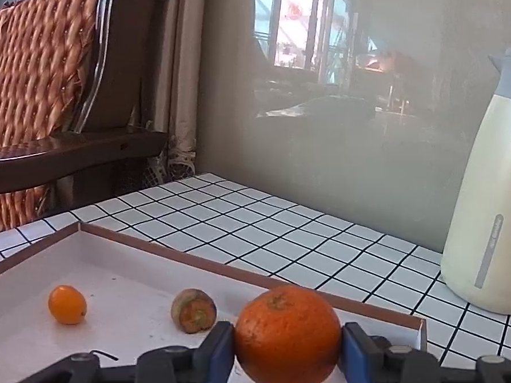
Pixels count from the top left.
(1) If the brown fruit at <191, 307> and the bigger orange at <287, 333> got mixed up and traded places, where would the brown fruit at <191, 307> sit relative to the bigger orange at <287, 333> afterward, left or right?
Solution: Right
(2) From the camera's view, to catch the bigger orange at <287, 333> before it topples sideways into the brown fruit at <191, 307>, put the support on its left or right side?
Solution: Left
